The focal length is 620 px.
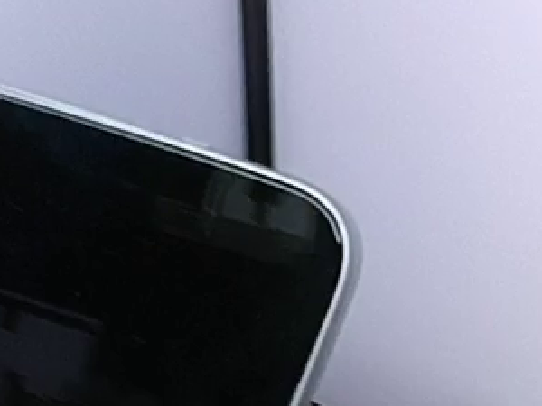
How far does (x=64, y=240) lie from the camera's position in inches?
4.40

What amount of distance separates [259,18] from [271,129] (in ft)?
0.50

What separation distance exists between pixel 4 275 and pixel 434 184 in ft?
1.95

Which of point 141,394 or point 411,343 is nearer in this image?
point 141,394

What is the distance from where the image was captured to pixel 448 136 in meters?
0.64

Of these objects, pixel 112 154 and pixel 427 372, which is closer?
pixel 112 154

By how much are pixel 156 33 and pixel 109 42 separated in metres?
0.07

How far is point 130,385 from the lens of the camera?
0.10 meters

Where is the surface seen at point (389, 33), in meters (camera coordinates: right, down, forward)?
(0.136, -0.194, 0.685)

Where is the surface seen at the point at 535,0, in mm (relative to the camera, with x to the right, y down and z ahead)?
(254, -196, 539)

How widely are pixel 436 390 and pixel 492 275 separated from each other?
0.533 ft

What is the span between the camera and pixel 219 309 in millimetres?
98

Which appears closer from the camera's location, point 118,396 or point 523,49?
point 118,396

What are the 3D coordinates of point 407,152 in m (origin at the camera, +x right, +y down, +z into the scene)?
(0.154, -0.058, 0.689)

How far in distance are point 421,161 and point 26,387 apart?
606 millimetres

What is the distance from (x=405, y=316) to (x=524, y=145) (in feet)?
0.83

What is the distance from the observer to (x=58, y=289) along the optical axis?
0.367 feet

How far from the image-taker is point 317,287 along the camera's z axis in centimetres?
9.2

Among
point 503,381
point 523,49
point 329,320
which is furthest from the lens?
point 503,381

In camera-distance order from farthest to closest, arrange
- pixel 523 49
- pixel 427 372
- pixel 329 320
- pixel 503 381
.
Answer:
pixel 427 372
pixel 503 381
pixel 523 49
pixel 329 320

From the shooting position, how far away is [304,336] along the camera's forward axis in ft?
0.30

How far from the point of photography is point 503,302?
608 mm

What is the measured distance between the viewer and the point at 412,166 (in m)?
0.69
